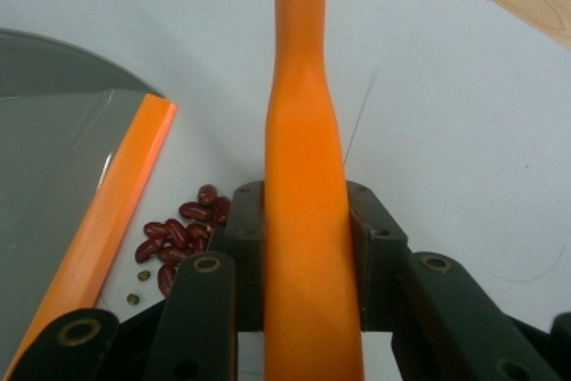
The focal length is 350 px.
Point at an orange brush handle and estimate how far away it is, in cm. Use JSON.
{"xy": [313, 329], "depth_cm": 7.5}
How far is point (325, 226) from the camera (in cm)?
8.6
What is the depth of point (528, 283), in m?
0.154
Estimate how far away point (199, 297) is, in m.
0.061
